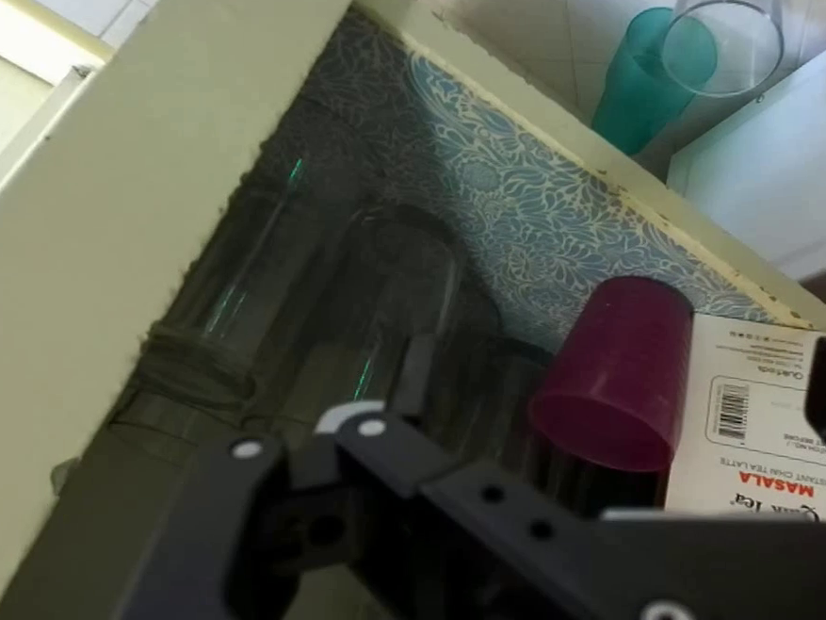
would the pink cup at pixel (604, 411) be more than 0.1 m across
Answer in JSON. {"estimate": false}
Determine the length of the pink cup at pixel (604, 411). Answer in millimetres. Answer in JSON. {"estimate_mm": 106}
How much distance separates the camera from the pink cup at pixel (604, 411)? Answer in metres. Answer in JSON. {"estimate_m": 0.355}
